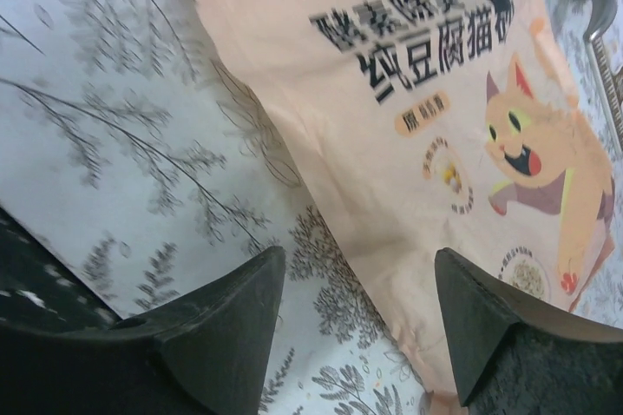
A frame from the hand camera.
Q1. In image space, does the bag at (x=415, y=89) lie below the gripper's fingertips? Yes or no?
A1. no

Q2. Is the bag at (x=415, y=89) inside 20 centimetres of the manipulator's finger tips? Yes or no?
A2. yes

